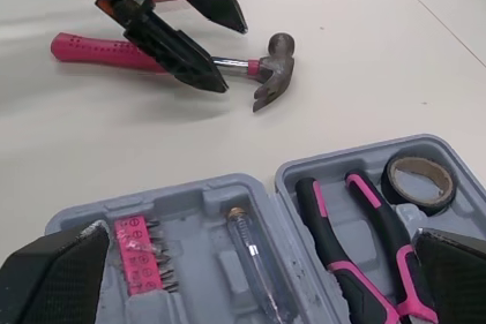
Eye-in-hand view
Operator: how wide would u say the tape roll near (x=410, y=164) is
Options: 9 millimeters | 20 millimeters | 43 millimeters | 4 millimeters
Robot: 43 millimeters
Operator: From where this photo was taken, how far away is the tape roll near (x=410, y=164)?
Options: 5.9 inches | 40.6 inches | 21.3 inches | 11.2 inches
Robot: 11.2 inches
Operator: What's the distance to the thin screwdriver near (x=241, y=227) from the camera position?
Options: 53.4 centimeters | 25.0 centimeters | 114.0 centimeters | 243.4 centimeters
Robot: 25.0 centimeters
